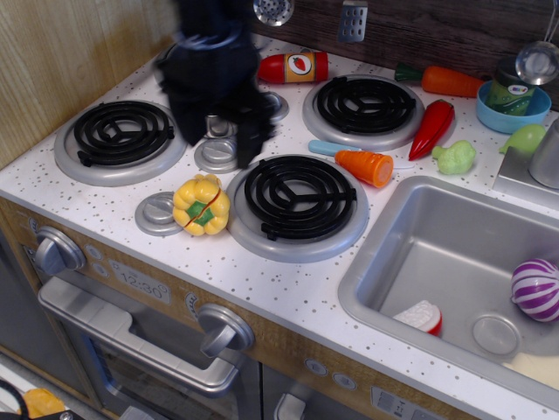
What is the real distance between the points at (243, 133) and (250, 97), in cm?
2.6
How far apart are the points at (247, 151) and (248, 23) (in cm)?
8.9
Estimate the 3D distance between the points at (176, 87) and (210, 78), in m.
0.046
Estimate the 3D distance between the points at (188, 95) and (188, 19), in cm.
7.3
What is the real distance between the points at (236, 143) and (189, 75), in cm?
5.9
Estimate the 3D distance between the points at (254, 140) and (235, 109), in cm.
2.7
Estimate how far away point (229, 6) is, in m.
0.328
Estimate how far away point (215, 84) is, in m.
0.362
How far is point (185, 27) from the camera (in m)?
0.339
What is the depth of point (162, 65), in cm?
39.0
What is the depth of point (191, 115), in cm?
42.0
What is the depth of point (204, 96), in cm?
37.3
